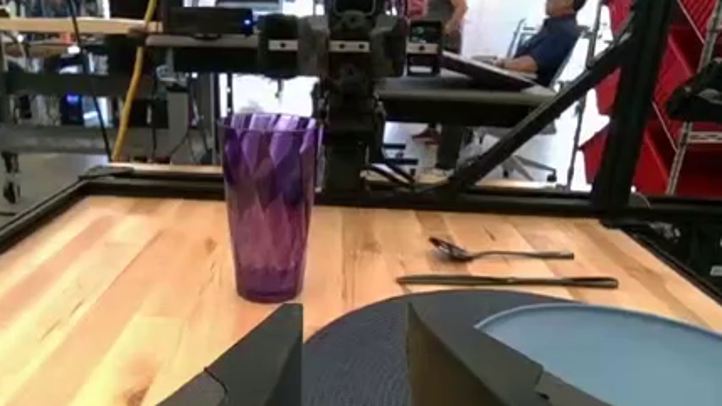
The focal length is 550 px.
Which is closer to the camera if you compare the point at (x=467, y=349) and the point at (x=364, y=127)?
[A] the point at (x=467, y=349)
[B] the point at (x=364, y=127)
[A]
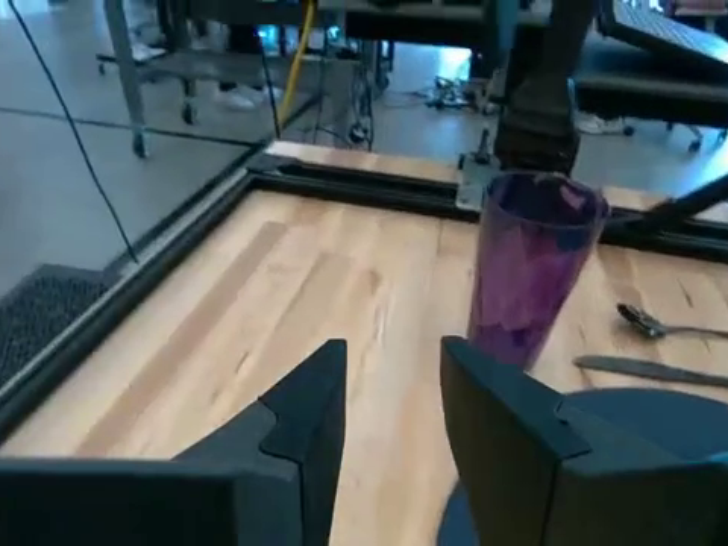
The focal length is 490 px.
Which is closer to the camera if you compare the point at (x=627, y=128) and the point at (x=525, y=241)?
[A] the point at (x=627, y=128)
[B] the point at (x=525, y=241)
[B]
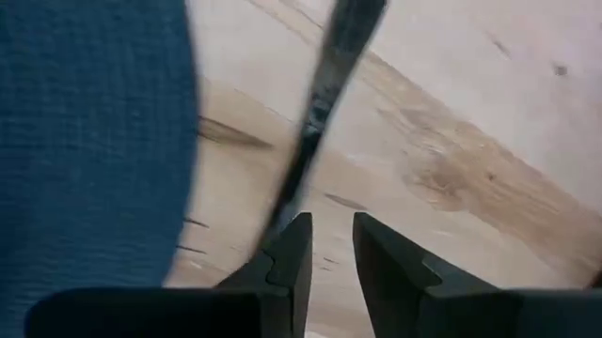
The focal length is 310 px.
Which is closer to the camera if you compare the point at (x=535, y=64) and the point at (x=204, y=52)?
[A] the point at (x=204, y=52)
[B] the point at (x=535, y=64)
[A]
